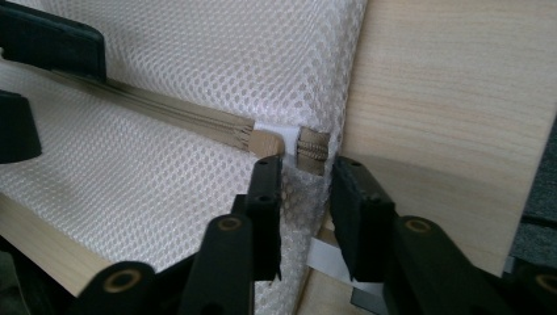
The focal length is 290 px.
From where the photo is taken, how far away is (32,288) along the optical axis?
297mm

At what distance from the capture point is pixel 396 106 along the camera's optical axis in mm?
107

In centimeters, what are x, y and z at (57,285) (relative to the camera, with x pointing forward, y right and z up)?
(30.8, -24.0, -14.0)

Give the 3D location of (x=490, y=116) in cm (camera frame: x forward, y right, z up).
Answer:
(9.5, 7.1, 1.4)

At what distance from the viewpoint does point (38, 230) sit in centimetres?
18.8

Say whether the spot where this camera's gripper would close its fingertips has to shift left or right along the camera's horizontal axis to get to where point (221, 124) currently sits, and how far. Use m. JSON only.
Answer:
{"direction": "left", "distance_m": 0.034}

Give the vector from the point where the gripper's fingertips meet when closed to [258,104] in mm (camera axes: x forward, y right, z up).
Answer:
(9, -17, 29)

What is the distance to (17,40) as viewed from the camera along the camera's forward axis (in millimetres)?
122

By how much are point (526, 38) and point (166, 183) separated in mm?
153

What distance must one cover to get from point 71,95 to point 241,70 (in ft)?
0.393

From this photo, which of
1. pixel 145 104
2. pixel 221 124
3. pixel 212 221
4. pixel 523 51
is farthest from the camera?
pixel 145 104

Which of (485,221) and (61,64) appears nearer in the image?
(485,221)

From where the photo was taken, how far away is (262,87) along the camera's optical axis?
0.123 meters

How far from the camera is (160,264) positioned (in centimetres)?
13.1

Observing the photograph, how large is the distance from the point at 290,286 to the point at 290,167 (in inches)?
1.67

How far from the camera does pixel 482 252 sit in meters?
0.094

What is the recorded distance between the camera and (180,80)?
0.139m

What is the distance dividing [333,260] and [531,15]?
10.3cm

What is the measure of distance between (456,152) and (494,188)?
0.63 inches

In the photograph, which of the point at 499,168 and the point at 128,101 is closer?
the point at 499,168

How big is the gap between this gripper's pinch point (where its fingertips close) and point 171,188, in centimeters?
6.5

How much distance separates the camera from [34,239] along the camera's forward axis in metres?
0.189

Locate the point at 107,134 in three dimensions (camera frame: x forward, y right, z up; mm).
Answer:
(160, -96, 13)

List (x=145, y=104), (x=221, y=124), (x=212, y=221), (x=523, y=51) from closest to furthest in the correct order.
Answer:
(x=212, y=221) → (x=523, y=51) → (x=221, y=124) → (x=145, y=104)

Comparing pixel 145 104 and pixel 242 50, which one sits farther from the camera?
pixel 145 104

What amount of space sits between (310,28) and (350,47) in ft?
0.059

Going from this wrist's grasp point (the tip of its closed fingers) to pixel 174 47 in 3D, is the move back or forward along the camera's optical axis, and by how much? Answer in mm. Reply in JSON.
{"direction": "forward", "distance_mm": 32}
